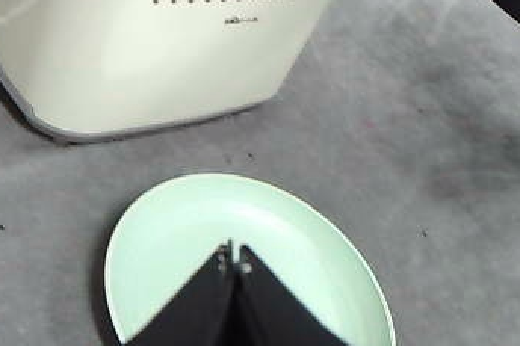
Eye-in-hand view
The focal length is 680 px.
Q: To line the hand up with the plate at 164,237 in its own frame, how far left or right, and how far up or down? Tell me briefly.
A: Move the gripper 0.047m to the left and 0.159m down.
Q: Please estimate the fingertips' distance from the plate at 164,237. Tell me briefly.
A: The plate at 164,237 lies roughly 0.337m from the fingertips.
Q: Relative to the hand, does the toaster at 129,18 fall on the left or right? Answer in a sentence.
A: Compared with the jaws, the toaster at 129,18 is off to the left.
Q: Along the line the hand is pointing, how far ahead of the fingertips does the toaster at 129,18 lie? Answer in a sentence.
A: Measured along the approach axis, the fingertips are short of the toaster at 129,18 by 0.301m.
